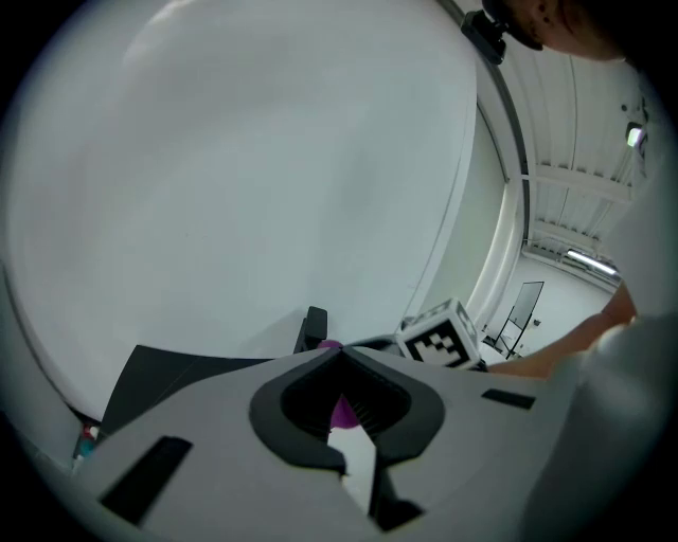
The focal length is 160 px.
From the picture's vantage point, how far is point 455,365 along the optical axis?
120mm

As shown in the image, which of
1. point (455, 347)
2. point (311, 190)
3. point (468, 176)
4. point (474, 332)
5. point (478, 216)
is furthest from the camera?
point (478, 216)

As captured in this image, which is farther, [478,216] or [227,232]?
[478,216]

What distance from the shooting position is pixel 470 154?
0.48 m

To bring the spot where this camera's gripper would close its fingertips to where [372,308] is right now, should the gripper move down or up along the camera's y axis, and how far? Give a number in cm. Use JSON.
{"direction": "down", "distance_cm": 6.4}

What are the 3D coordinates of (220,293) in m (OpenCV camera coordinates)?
(-0.232, 0.046, 0.270)

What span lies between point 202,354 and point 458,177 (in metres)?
0.97

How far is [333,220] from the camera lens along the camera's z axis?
32.7 cm

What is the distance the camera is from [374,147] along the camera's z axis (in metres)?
0.31

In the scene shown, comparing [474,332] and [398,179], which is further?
[398,179]

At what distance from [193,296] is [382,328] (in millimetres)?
555

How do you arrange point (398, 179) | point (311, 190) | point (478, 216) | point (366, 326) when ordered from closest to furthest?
point (311, 190) → point (398, 179) → point (366, 326) → point (478, 216)

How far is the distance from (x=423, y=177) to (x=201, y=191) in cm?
53.3

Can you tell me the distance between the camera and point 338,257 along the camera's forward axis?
0.36 meters

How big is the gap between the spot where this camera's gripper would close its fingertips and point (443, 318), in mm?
90

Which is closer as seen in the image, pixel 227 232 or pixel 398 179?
pixel 227 232

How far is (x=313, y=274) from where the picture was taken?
1.143ft

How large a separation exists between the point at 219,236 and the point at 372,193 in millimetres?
327

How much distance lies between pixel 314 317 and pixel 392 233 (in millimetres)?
294

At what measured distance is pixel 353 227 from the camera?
35.3cm

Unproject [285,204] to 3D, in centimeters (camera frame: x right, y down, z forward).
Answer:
(-10.0, -12.1, 27.4)

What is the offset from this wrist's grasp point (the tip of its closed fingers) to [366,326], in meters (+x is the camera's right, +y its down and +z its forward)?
(0.077, 0.128, 0.385)

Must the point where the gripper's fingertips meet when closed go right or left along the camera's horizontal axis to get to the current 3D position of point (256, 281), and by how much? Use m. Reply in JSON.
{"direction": "left", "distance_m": 0.172}

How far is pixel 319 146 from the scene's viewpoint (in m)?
0.26

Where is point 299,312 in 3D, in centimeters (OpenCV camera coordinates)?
(-9.5, 10.0, 36.4)

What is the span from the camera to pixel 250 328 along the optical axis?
32.0 centimetres

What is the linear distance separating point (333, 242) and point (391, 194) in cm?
19.7
